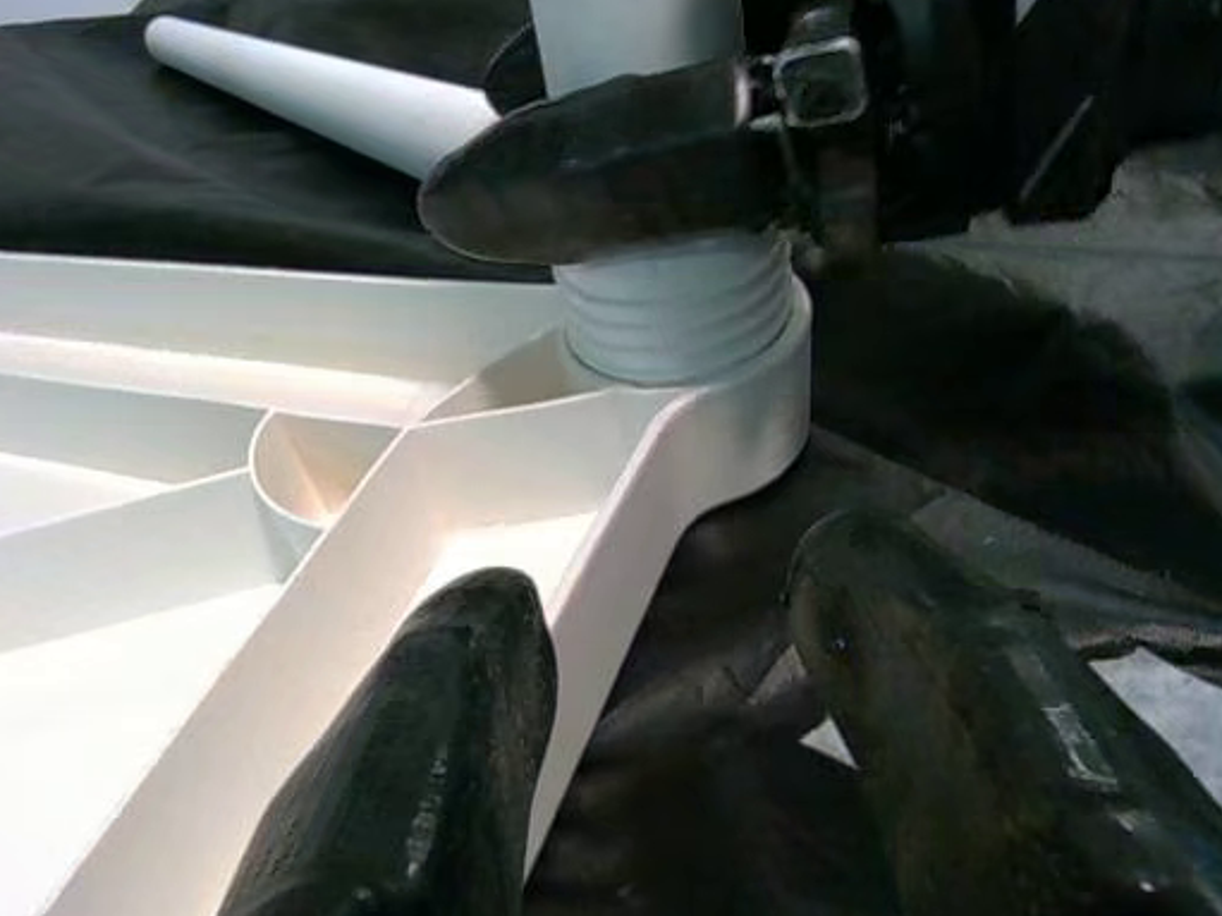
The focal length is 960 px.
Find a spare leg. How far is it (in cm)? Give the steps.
Location: (309, 92)
Edges: (309, 131), (327, 54)
Size in pixels = √((327 − 309)² + (131 − 54)²) = 79 px
True size ≈ 2.9 cm
Depth = focal length × true size / size in pixels = 960 × 2.9 / 79 = 35.2 cm
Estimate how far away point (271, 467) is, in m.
0.20
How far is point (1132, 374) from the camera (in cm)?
20.0
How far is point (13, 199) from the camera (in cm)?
36.5
